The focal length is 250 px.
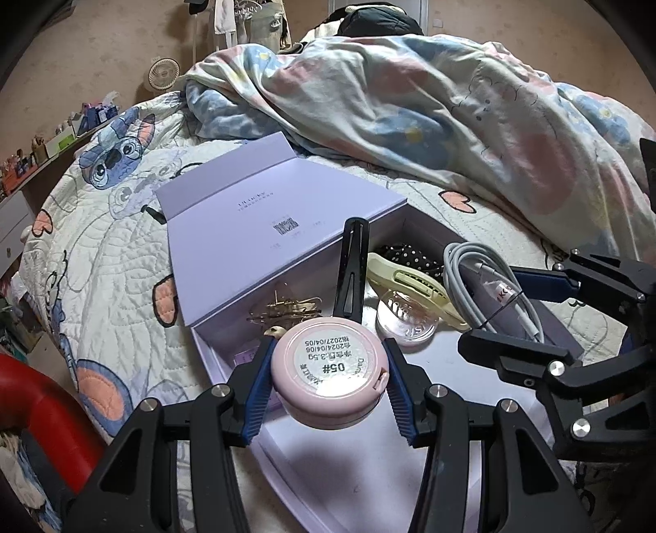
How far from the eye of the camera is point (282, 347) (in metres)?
0.10

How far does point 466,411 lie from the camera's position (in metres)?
0.06

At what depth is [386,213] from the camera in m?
0.22

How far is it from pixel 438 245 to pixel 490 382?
13.5 centimetres

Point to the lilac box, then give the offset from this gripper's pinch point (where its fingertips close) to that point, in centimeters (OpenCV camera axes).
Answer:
(287, 230), offset (-3.4, -7.6, 8.6)

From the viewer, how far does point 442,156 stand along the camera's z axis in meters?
0.34

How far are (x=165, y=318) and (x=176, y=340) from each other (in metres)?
0.03

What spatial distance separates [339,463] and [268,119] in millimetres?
571

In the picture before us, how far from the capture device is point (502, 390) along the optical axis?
0.16m

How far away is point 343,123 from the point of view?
37.4cm

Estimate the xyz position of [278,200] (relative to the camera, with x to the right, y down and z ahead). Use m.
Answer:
(-0.053, -0.083, 0.261)

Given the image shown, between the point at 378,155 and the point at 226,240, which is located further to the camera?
the point at 378,155

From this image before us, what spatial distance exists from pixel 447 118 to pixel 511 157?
0.12m

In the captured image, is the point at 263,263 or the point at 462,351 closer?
the point at 462,351

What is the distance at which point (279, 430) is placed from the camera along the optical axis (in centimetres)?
16.0

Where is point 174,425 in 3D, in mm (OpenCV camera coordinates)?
(-49, 48, 60)

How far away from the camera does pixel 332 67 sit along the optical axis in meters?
0.36
